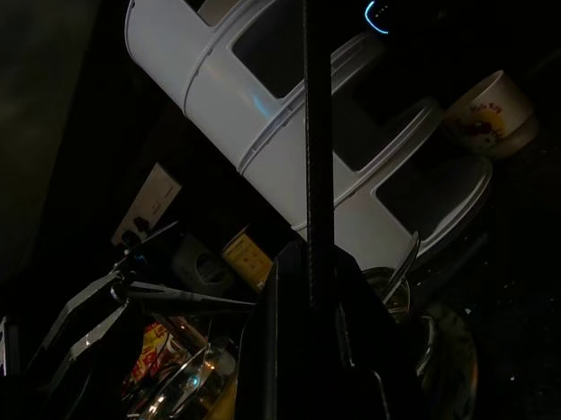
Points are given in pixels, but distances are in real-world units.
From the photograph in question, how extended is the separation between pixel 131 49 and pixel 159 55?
2.14 inches

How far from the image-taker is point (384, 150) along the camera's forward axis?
0.37 meters

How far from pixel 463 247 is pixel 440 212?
6.2 cm

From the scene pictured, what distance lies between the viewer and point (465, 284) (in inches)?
11.87

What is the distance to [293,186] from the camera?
409 mm

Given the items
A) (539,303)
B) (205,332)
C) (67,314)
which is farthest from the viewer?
(205,332)

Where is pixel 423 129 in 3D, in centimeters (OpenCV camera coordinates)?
(15.1, -8.5, 38.2)

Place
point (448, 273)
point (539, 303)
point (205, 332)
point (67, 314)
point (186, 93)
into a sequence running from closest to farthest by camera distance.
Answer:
1. point (67, 314)
2. point (539, 303)
3. point (448, 273)
4. point (186, 93)
5. point (205, 332)

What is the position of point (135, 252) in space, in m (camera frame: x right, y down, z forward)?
(-0.251, 0.073, 0.637)

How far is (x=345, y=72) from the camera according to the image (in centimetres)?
37.8

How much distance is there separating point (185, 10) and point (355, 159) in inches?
9.20

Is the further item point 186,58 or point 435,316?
point 186,58

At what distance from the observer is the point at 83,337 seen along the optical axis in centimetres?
16.2

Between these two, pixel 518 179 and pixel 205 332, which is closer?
pixel 518 179

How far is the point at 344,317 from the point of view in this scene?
7.3 centimetres

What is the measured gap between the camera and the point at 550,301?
22.2cm

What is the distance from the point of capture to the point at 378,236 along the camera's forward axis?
387 mm

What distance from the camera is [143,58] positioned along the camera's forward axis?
43.7cm

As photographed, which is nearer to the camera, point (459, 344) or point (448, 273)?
point (459, 344)

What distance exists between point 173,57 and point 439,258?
1.168 ft

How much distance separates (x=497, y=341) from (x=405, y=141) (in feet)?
0.70

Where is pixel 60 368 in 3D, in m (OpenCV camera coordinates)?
(-0.096, 0.070, 0.162)

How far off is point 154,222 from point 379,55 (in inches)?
26.14
